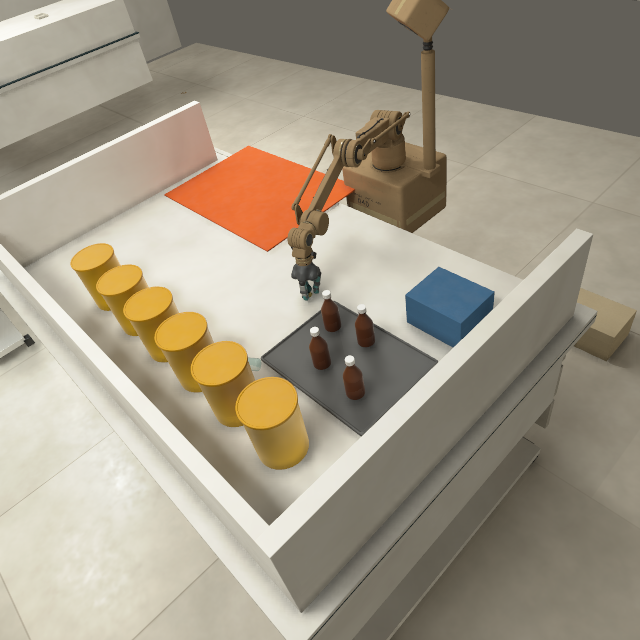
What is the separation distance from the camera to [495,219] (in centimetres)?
367.6

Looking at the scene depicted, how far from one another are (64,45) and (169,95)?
1.579 m

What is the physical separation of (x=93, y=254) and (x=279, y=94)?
4.524 meters

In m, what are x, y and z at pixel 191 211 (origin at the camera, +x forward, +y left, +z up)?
(2.590, 0.631, 0.533)

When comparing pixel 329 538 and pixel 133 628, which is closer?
pixel 329 538

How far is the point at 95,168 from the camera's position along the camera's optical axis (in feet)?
8.196

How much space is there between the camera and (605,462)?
231.6 cm

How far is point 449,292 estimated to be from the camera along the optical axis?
171.0 cm

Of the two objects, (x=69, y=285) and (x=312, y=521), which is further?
(x=69, y=285)

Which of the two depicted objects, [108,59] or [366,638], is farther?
[108,59]

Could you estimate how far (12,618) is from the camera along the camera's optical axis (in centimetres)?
224.3

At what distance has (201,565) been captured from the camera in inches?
89.62

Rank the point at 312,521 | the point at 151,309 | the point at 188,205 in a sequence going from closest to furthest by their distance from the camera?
the point at 312,521 → the point at 151,309 → the point at 188,205

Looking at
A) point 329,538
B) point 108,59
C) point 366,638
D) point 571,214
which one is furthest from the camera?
point 108,59

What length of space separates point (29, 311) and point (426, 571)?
1.918 meters

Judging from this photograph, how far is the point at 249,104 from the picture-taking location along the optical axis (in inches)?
230.79

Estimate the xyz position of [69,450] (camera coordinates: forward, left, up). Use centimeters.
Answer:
(283.2, 134.5, -70.1)

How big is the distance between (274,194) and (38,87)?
3.822 metres

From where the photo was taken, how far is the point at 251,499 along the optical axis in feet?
4.738

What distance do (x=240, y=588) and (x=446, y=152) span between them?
11.992 feet

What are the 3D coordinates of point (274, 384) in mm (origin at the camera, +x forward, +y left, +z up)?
(1436, 124, -176)

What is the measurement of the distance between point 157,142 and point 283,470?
1898 mm

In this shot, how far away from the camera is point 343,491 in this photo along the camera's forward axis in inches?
43.01
